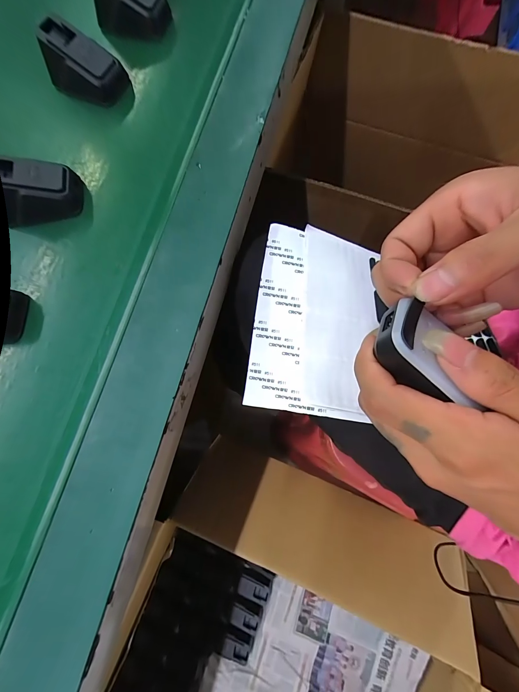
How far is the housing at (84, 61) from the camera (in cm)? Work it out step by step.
Edge pixels: (37, 27), (131, 90)
True size ≈ 10.6 cm
Size in pixels = √((131 - 37)² + (90 - 27)²) = 113 px
Focal length ≈ 300 px
Depth = focal length × true size / size in pixels = 300 × 10.6 / 113 = 28.1 cm
